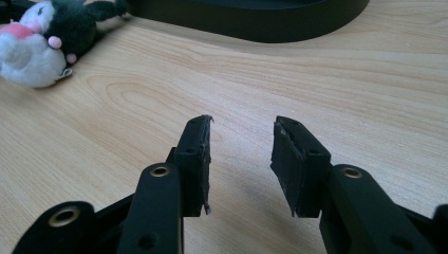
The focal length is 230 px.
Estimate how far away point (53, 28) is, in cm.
21.5
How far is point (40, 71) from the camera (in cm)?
20.9
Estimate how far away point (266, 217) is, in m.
0.12
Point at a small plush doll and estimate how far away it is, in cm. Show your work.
Position in the image: (33, 64)
Edge pixels: (20, 21), (39, 85)
Size in the image = √((39 − 20)² + (85 − 21)²) = 67 px
Physical size ≈ 5.8 cm
Depth = focal length × physical size ÷ size in the image = 230 × 5.8 ÷ 67 = 19.9 cm
